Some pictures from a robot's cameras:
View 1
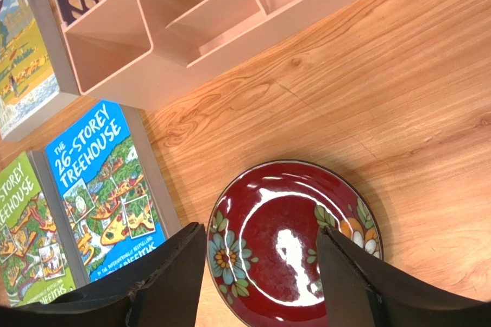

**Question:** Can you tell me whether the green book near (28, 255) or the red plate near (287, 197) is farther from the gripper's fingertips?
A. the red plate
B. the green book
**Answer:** B

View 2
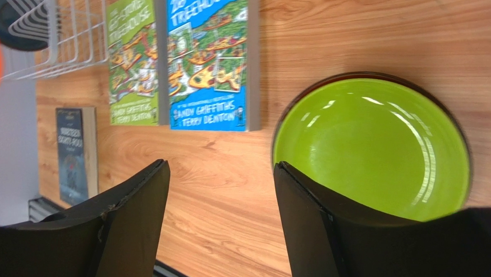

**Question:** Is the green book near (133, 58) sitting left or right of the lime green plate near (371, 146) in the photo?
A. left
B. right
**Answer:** A

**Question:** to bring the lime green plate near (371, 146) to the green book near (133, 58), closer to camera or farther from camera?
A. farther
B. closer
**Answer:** A

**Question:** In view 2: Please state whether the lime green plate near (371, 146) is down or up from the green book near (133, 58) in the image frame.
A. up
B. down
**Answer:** B

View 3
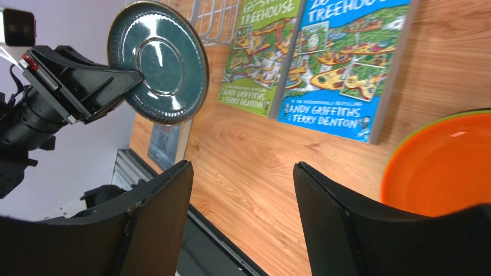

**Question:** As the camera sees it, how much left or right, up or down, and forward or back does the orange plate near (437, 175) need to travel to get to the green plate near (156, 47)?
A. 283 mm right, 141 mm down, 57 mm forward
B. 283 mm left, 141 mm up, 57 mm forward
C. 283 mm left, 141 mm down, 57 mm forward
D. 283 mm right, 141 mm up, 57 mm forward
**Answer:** B

